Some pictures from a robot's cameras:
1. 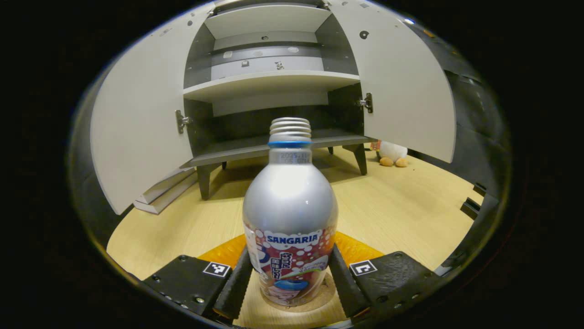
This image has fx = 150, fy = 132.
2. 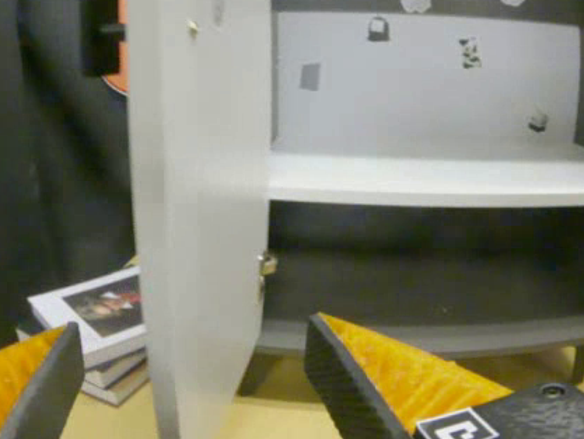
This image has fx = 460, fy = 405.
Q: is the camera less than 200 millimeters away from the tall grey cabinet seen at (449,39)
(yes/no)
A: No.
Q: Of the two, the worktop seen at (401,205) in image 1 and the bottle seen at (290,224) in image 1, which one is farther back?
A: I'd go with the worktop.
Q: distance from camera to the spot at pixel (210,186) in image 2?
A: It's 218 millimeters away.
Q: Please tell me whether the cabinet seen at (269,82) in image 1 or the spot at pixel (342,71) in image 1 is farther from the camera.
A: The spot at pixel (342,71) in image 1 sits farther back.
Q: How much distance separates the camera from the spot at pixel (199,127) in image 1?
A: Roughly 336 millimeters.
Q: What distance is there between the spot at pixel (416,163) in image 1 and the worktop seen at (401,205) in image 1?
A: Just about 309 millimeters.
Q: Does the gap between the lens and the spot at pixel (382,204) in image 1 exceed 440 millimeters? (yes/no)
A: No.
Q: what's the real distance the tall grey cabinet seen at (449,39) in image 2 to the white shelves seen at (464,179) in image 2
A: Estimated: 276 millimeters.
